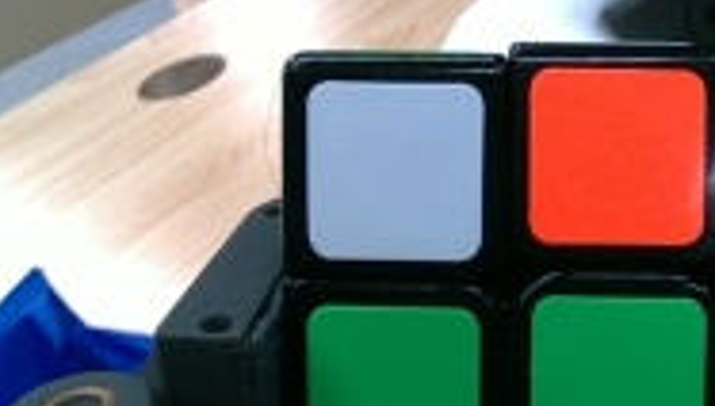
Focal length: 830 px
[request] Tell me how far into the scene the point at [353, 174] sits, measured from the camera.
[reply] ~79 millimeters
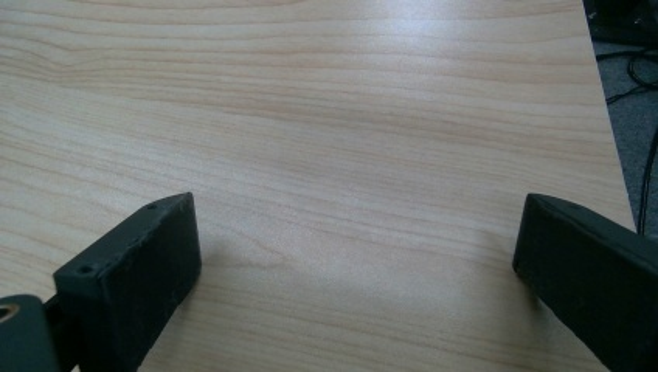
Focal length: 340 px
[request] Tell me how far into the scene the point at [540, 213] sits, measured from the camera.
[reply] ~80 millimeters
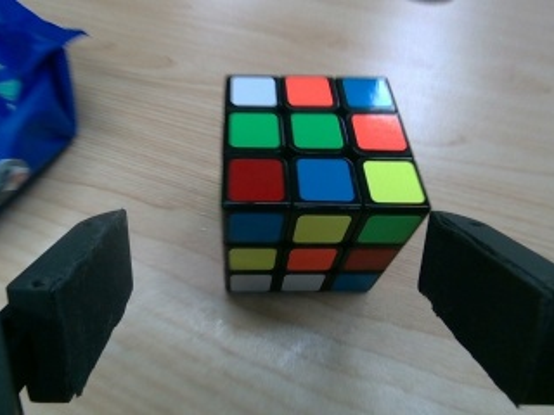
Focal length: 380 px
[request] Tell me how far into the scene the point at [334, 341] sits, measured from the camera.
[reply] ~135 millimeters
